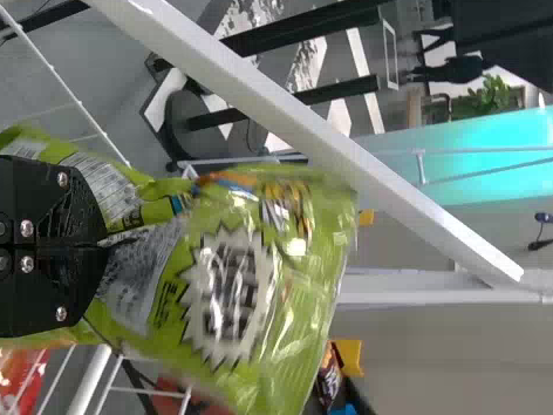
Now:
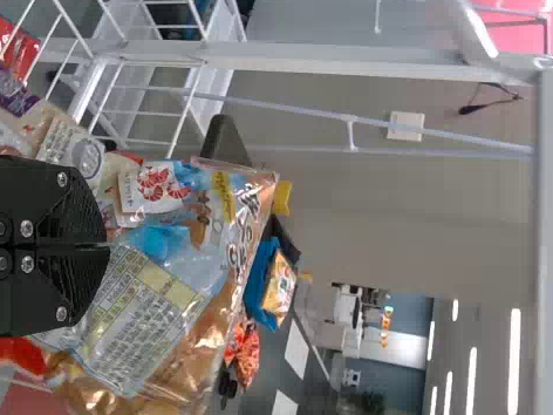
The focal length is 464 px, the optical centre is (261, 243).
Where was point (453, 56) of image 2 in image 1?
[475, 281]
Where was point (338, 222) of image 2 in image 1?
[418, 378]
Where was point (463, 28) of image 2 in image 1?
[474, 260]
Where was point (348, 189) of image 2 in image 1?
[423, 342]
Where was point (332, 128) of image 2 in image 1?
hidden
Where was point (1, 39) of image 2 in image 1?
hidden
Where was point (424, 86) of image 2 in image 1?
[485, 226]
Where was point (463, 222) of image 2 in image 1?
out of view
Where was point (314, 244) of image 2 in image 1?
[396, 403]
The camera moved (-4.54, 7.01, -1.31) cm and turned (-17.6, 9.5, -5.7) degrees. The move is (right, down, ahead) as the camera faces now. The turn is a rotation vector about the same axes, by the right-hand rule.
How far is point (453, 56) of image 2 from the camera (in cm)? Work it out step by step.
Match in image 1: (475, 281)
Lens distortion: small
Corrected for the turn = (475, 281) rotated by (17.6, -9.5, 5.7) degrees = (392, 155)
Shift in y = 155 − 56 = 99 px
Pixels from centre = 155 − 243 = -88 px
Depth = (focal length × move down − pixels from centre × move ahead) / shift = (464 × 7.01 − (-88) × (-1.31)) / 99 = (3252.64 − 115.28) / 99 = 3137.36 / 99 = 31.7 cm
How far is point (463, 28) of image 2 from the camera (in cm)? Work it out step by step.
Match in image 1: (474, 260)
Lens distortion: small
Corrected for the turn = (474, 260) rotated by (17.6, -9.5, 5.7) degrees = (395, 135)
Shift in y = 135 − 28 = 107 px
Pixels from centre = 135 − 243 = -108 px
Depth = (focal length × move down − pixels from centre × move ahead) / shift = (464 × 7.01 − (-108) × (-1.31)) / 107 = (3252.64 − 141.48) / 107 = 3111.16 / 107 = 29.1 cm
